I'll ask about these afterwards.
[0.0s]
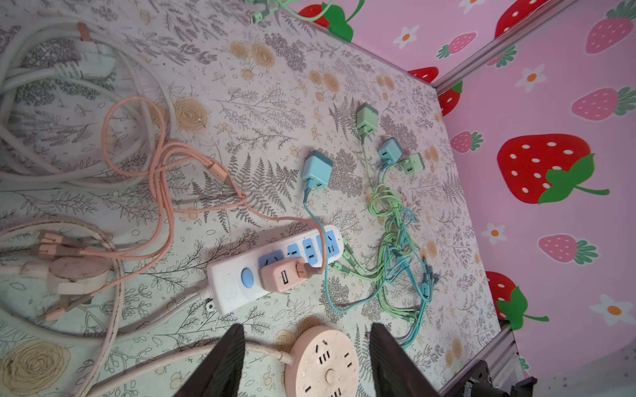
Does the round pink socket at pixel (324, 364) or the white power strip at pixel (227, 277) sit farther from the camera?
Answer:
The round pink socket
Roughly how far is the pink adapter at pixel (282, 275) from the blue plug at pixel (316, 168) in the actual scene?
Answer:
About 176 millimetres
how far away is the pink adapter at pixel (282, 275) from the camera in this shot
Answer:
About 229 millimetres
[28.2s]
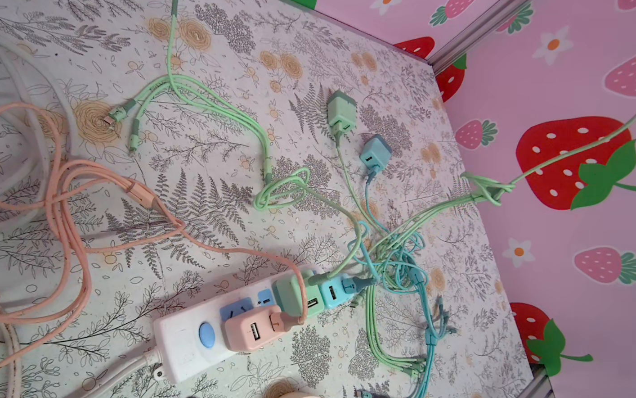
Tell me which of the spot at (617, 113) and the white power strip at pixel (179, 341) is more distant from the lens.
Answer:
The spot at (617, 113)
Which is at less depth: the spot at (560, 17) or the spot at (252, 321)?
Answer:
The spot at (252, 321)
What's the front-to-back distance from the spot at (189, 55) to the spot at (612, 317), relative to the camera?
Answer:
About 241 millimetres
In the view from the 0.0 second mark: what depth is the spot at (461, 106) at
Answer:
About 730 millimetres
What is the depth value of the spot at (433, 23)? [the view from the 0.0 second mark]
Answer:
About 552 millimetres
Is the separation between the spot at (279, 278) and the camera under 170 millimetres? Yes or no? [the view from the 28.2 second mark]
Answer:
No
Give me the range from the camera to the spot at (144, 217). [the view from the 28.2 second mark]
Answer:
About 274 millimetres
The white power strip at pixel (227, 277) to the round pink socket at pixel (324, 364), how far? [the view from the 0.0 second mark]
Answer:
About 163 millimetres
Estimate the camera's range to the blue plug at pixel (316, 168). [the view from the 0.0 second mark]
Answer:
About 349 millimetres
